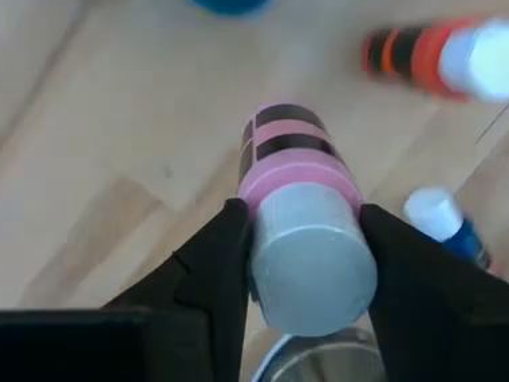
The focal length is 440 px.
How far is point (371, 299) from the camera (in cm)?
8.8
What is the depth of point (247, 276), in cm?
9.2
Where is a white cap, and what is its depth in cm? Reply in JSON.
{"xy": [490, 52], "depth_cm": 15.1}
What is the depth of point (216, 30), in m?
0.231
